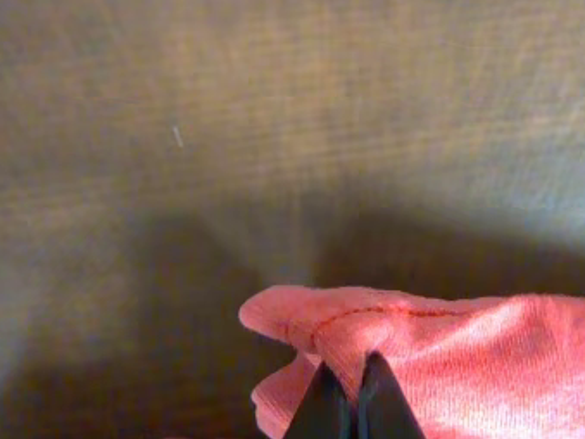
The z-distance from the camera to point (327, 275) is 135 mm.
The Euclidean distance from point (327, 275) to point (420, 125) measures 42 mm.
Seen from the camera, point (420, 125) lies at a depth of 127 mm.
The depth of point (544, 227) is 129 mm.
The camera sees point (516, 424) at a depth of 124 mm.
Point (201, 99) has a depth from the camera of 129 mm.
